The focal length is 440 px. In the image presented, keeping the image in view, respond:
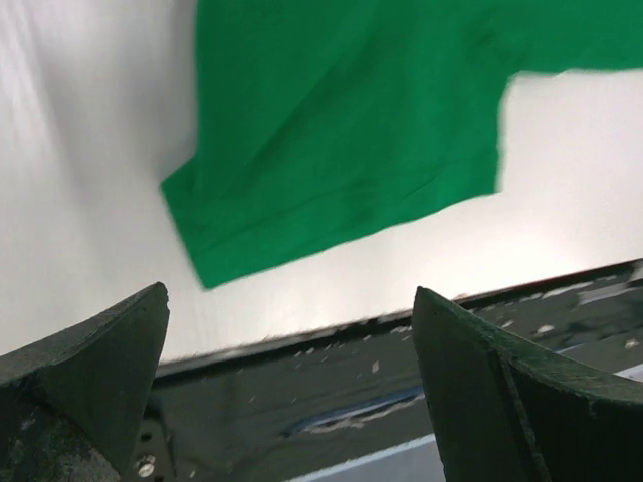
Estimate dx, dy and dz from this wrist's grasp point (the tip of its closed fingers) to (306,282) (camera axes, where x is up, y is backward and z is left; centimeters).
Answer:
(-0.4, -8.9, -0.3)

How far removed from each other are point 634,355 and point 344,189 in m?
0.35

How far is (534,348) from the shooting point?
0.322 feet

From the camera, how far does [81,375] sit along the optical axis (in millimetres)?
83

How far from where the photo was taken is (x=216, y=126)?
0.16 metres

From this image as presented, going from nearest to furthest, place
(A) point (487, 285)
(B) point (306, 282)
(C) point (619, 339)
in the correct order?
(B) point (306, 282) < (A) point (487, 285) < (C) point (619, 339)

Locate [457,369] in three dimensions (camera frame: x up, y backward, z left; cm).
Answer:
(-3.2, -10.9, -3.4)

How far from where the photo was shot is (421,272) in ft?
0.87

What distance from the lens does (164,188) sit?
0.18 metres

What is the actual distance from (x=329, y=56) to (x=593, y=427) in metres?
0.15

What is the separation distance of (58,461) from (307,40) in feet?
0.49

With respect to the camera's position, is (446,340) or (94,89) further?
(94,89)

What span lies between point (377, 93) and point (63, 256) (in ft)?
0.51

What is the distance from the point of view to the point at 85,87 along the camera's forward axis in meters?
0.16

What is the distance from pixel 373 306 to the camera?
0.27 m

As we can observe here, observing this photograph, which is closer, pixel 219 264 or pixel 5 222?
pixel 5 222

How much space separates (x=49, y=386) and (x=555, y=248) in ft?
1.00

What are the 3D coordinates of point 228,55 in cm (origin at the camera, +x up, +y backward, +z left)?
(6.6, -15.2, 3.3)

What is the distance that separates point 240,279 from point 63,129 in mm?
105

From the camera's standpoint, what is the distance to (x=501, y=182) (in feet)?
0.83

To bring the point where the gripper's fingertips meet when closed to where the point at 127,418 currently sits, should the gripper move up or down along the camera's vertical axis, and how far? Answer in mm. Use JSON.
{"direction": "down", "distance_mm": 27}

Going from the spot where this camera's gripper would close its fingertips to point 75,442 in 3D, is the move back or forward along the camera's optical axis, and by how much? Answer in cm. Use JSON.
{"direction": "back", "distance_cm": 6.8}

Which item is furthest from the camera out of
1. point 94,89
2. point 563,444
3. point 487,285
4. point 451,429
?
point 487,285

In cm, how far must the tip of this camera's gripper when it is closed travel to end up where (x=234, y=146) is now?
6.1

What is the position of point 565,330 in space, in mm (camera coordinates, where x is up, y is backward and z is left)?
(-71, -351, -190)

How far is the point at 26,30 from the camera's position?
0.14 m
